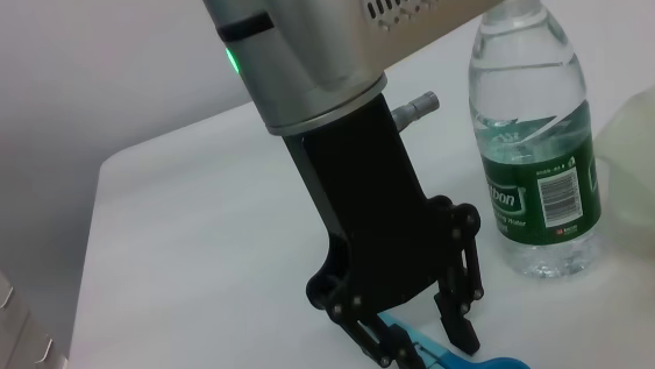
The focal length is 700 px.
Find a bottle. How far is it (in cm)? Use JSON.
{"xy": [534, 154], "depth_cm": 35.6}
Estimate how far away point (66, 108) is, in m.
0.723
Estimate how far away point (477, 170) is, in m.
0.522
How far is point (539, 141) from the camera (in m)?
0.354
